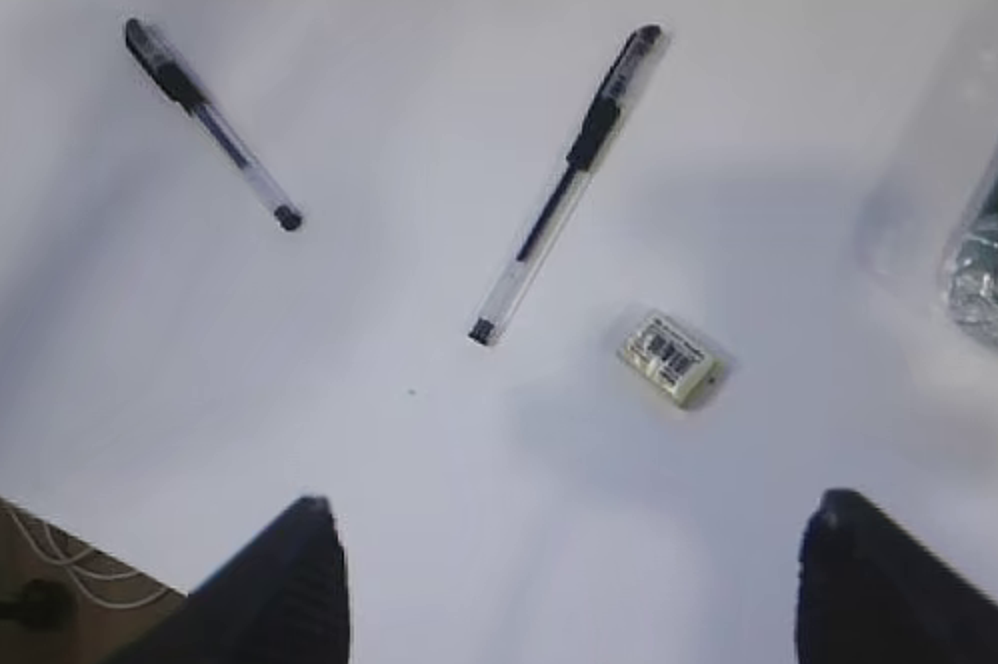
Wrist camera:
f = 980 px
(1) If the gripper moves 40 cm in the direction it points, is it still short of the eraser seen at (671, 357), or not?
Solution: no
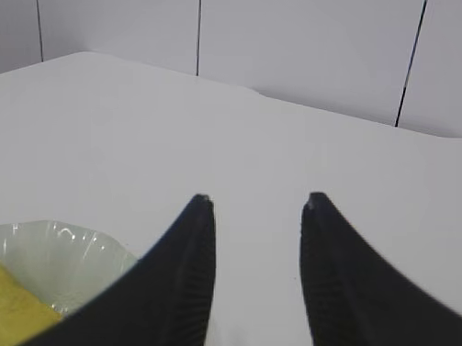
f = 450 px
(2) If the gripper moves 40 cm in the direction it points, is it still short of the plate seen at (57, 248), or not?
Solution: no
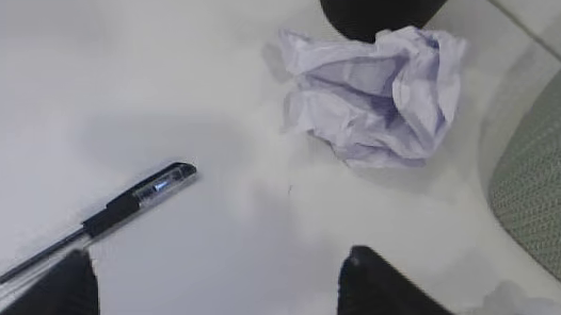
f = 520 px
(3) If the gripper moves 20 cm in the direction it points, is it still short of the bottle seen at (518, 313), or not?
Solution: no
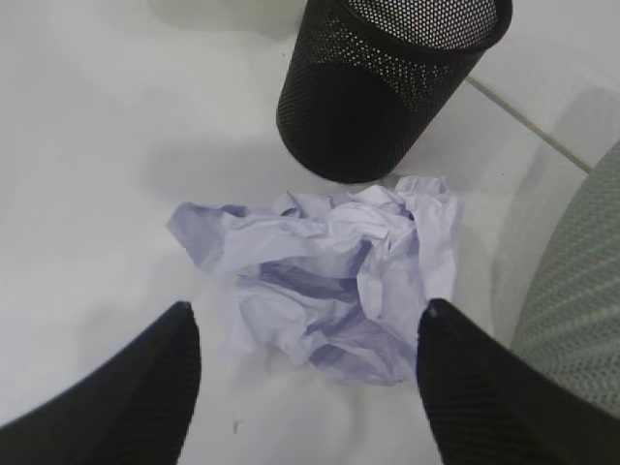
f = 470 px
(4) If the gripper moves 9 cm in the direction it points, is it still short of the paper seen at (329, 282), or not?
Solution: no
